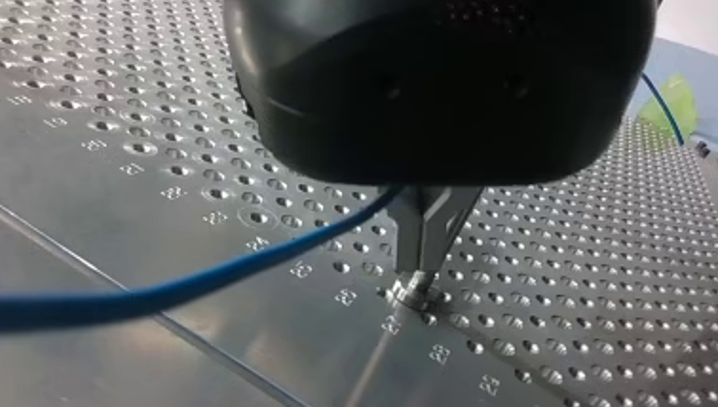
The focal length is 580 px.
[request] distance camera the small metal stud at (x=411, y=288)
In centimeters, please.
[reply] 22.5 cm
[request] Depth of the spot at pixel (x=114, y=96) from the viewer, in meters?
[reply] 0.281 m
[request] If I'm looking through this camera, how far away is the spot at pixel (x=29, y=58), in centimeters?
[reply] 28.2 cm
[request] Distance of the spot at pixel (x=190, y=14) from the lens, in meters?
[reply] 0.423 m
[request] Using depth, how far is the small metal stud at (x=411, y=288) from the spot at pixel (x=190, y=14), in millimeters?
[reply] 295 mm
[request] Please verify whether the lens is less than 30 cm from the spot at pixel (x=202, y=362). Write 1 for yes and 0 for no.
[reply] 1
